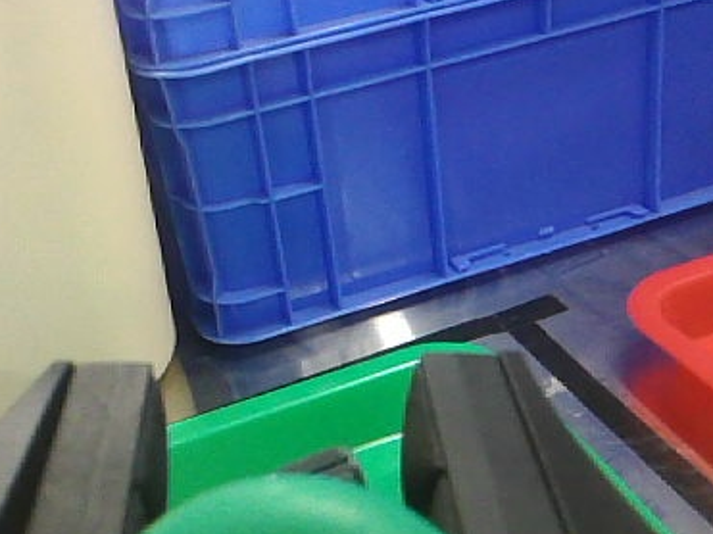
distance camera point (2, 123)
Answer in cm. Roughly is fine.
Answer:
Close to 38 centimeters.
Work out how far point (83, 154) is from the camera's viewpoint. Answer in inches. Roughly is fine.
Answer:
Around 16 inches.
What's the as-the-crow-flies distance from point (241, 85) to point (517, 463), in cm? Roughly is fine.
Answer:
My estimate is 37 centimeters.
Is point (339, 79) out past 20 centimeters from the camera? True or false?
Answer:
True
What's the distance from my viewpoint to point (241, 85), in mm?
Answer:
I'd estimate 447 millimeters.
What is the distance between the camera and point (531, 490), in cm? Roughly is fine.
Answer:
Maybe 10 centimeters.
